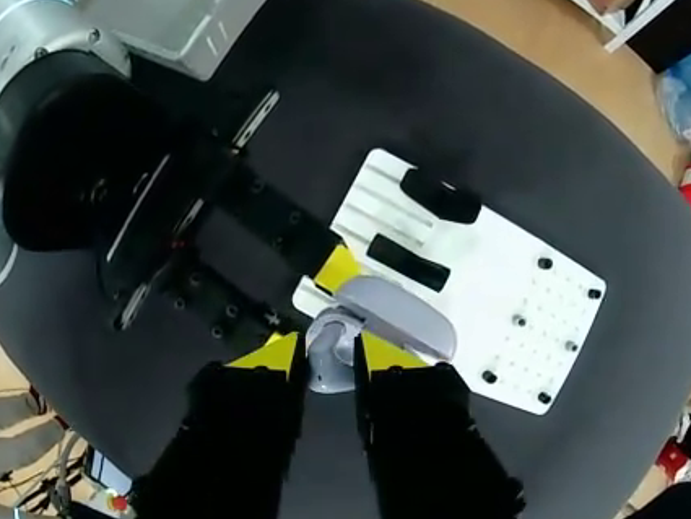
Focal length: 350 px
(1) Is the distance from the camera to pixel (153,197) greater than the distance to pixel (586,303)?
Options: Yes | No
Solution: No
(2) How far back from the lens is pixel (392,155)?
Options: 1.3 inches | 2.8 inches | 5.7 inches | 11.8 inches
Solution: 11.8 inches
(3) Tell me if pixel (490,117) is nearer to the camera than 20 inches.
Options: No | Yes
Solution: Yes
